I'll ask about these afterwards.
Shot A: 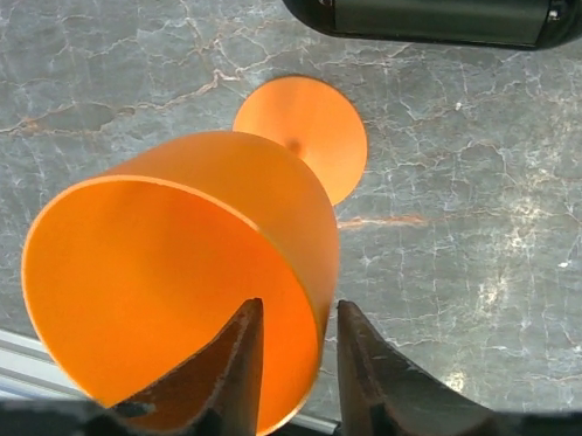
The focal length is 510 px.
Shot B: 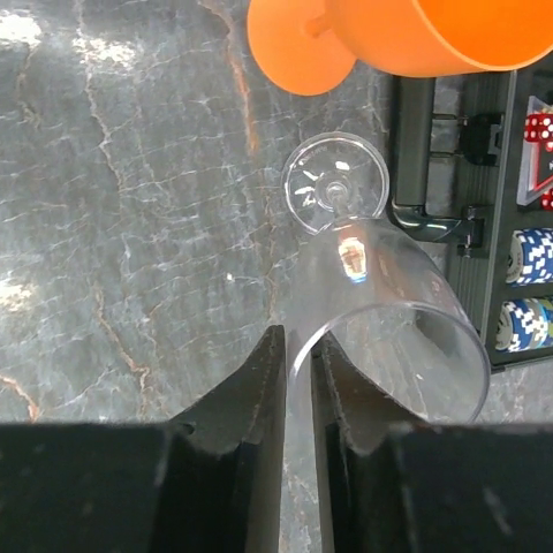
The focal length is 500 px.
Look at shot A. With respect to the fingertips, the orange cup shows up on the left side of the frame.
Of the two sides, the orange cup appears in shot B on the right.
